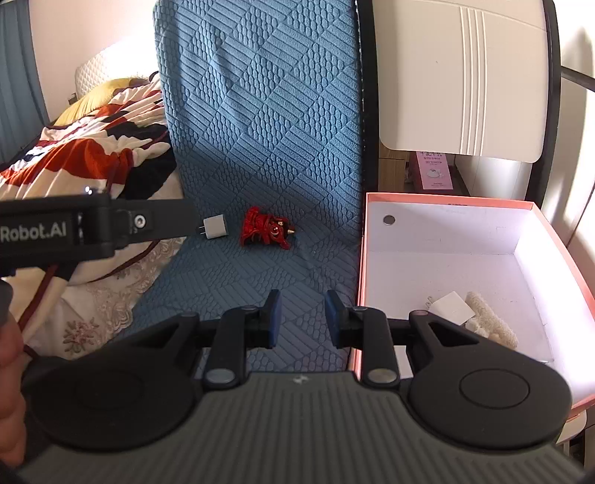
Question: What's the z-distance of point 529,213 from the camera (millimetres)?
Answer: 344 mm

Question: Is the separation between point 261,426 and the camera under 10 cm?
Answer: yes

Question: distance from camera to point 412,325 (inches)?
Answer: 3.3 in

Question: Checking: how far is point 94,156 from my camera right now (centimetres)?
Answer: 38.6 cm

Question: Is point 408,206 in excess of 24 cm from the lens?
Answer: yes

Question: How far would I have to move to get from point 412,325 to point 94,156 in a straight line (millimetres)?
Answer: 540 mm

